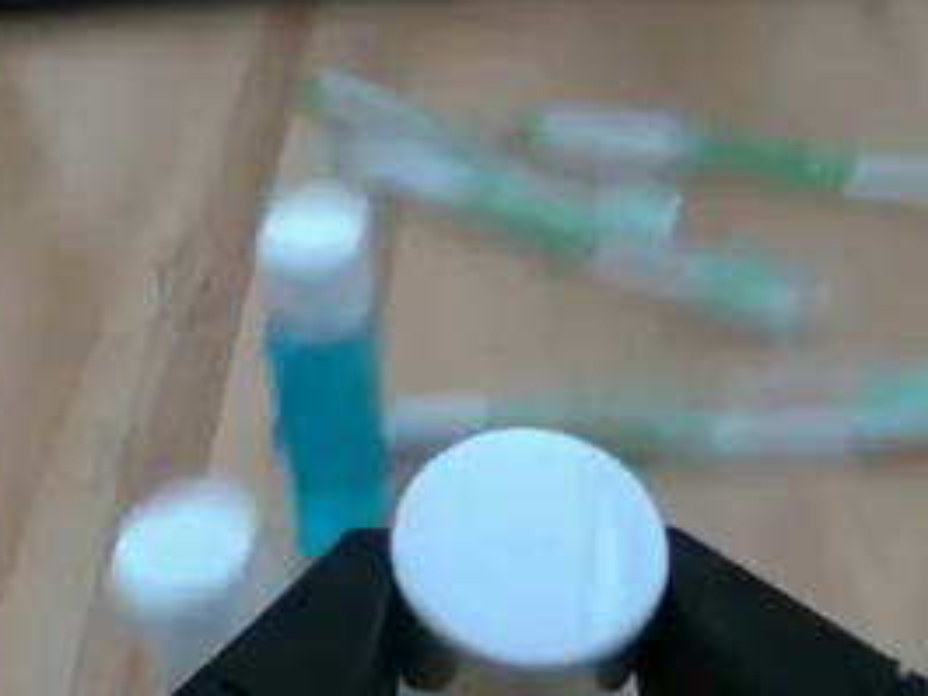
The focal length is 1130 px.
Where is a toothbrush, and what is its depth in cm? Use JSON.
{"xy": [632, 145], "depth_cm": 39.8}
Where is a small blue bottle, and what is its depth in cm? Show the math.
Location: (313, 239)
Opposite edges: (272, 373), (377, 365)
Apparent size = √((377 - 272)² + (373 - 365)²) = 105 px
Real size ≈ 2.3 cm
Depth = focal length × real size / apparent size = 1130 × 2.3 / 105 = 24.8 cm
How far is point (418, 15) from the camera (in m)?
0.497
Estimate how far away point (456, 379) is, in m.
0.323
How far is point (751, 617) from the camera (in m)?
0.084
